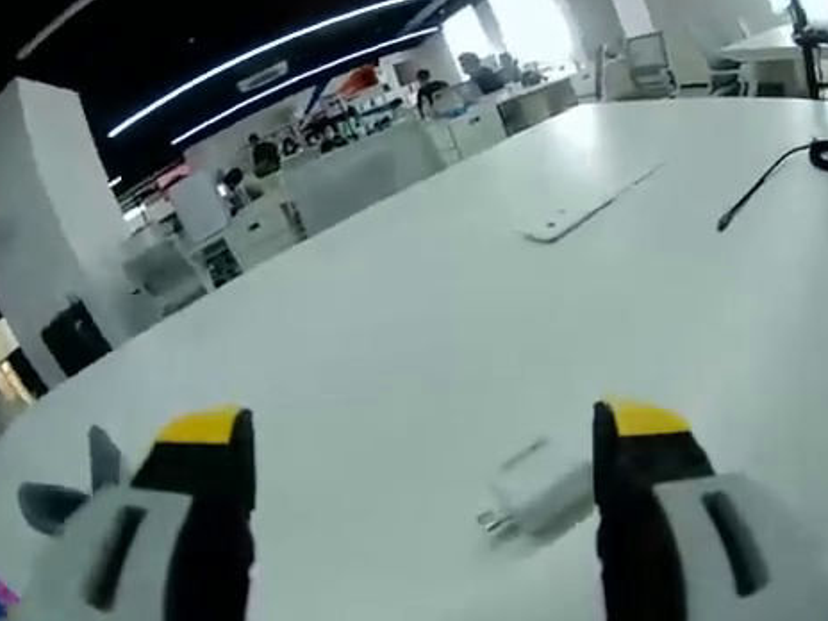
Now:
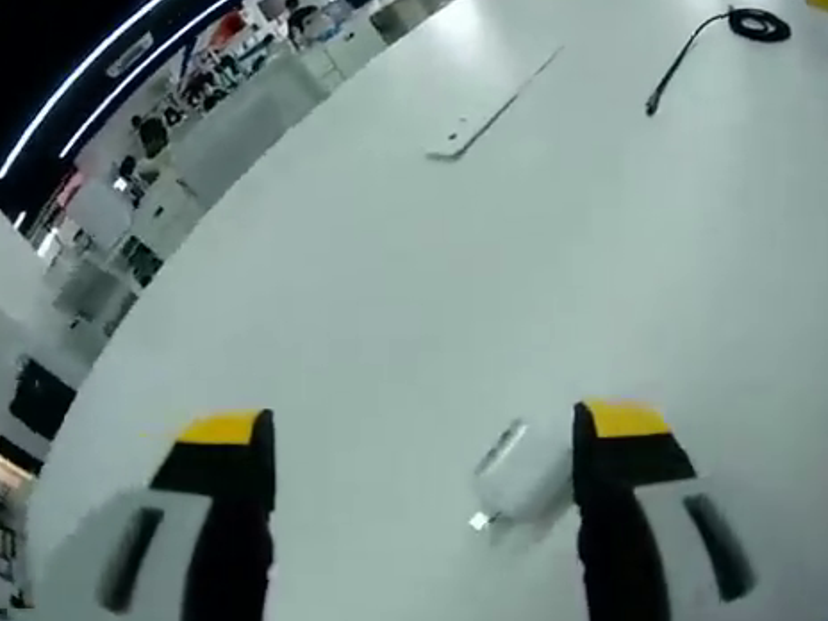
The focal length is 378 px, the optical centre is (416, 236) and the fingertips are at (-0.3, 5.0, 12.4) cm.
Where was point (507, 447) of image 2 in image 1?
[529, 458]
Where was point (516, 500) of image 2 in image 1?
[531, 501]
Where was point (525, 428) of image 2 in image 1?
[548, 445]
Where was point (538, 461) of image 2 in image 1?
[557, 471]
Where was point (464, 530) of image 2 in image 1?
[474, 534]
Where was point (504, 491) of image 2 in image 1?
[520, 494]
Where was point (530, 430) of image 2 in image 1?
[553, 447]
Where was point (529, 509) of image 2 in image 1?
[539, 512]
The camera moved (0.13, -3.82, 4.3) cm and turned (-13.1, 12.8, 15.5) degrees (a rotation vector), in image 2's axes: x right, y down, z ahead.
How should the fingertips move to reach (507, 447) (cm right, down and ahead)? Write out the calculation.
Match in image 1: (529, 458)
Lens distortion: large, but it mostly cancels out here
Without the rotation = (529, 458) rotated by (13.1, -12.8, -15.5) degrees = (473, 325)
Shift in y = 325 - 447 = -122 px
Pixels from centre = 325 - 236 = 89 px
Depth = (focal length × move down - pixels from centre × move ahead) / shift = (378 × (-3.82) - 89 × 4.3) / (-122) = (-1443.96 - 382.7) / (-122) = -1826.66 / (-122) = 15.0 cm
Right of the camera ≈ 4.2 cm
Down from the camera ≈ 9.7 cm
Offset = (right, down, depth) - fingertips = (4.2, 9.7, 15.0) - (-0.3, 5.0, 12.4) = (4.5, 4.7, 2.6) cm
Between the fingers? no
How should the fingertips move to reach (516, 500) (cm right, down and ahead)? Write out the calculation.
Match in image 1: (531, 501)
Lens distortion: too large to triangulate
Depth by eye ≈ 13.0 cm
Right of the camera ≈ 4.4 cm
Down from the camera ≈ 11.5 cm
Offset = (right, down, depth) - fingertips = (4.4, 11.5, 13.0) - (-0.3, 5.0, 12.4) = (4.7, 6.5, 0.6) cm
Between the fingers? no
